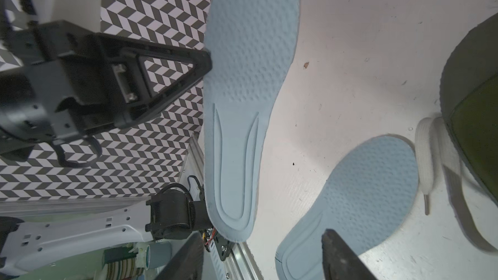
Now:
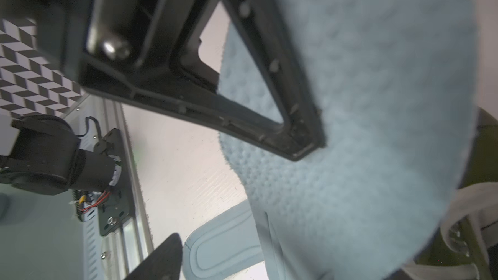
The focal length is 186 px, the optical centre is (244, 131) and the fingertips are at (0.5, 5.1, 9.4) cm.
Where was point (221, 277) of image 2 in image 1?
out of view
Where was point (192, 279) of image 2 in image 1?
out of view
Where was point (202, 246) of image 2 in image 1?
[290, 258]
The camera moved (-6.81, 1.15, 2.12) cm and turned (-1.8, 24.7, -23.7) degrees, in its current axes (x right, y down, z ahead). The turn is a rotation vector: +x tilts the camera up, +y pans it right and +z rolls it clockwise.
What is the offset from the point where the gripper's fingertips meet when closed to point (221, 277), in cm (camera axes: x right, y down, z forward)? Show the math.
Match in image 1: out of view, so can't triangulate
Estimated depth ≈ 22.5 cm
Right of the camera ≈ -2.8 cm
Down from the camera ≈ 16.5 cm
From the fingertips = (right, down, depth) − fingertips = (-2.8, 16.5, 22.5) − (0.5, 5.1, 9.4) = (-3.3, 11.4, 13.1) cm
Between the fingers? no
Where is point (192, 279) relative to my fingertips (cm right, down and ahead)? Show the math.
Match in image 1: out of view, so can't triangulate
Estimated depth ≈ 23.7 cm
Right of the camera ≈ -6.7 cm
Down from the camera ≈ 17.5 cm
From the fingertips = (right, down, depth) − fingertips = (-6.7, 17.5, 23.7) − (0.5, 5.1, 9.4) = (-7.2, 12.4, 14.3) cm
Between the fingers? no
